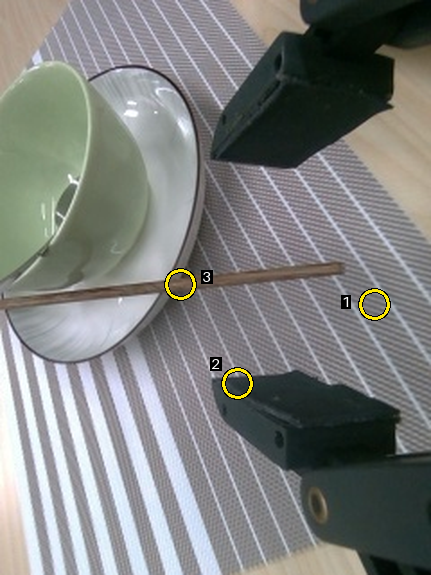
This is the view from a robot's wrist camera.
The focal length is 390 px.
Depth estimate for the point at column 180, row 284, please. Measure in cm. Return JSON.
{"estimate_cm": 17.5}
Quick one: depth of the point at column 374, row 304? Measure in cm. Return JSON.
{"estimate_cm": 16.1}
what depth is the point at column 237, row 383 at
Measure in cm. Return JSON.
{"estimate_cm": 9.0}
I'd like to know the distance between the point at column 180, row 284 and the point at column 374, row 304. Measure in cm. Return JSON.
{"estimate_cm": 8.3}
